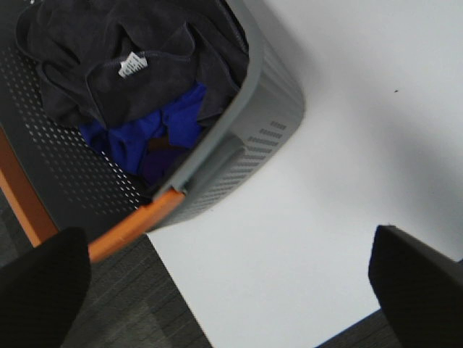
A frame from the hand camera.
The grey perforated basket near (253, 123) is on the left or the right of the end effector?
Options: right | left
right
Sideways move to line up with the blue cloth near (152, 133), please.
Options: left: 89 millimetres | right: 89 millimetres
left: 89 millimetres
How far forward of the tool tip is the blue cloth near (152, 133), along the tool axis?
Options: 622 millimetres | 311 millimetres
311 millimetres
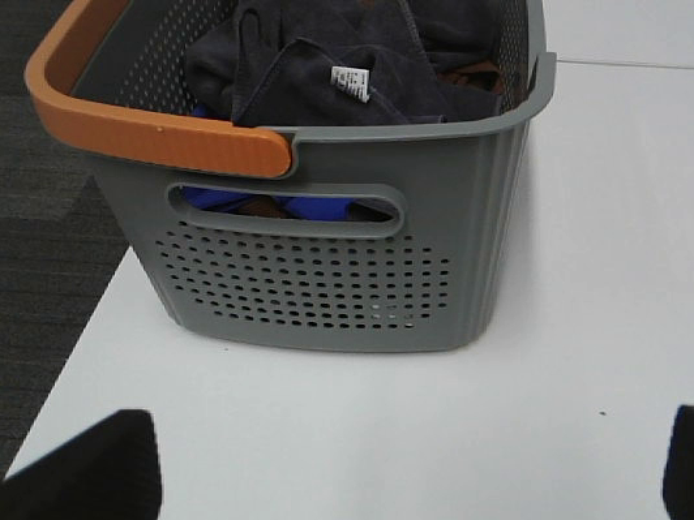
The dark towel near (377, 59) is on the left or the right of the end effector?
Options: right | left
left
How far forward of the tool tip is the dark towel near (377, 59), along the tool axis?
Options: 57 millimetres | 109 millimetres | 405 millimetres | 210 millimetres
405 millimetres
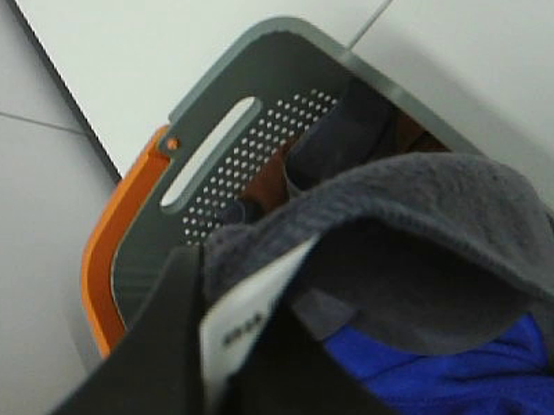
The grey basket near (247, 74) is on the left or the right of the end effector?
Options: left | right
right
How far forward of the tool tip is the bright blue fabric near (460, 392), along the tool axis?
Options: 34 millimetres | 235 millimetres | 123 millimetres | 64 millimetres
235 millimetres
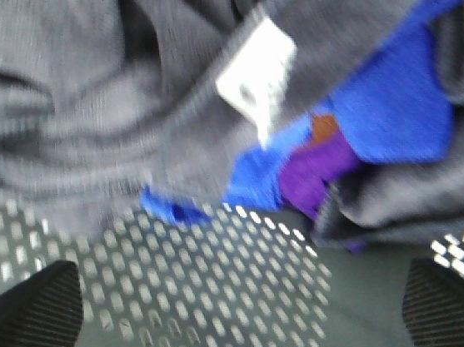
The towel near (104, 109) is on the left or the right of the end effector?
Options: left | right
left
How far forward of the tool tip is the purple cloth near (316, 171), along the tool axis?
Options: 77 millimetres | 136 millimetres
136 millimetres
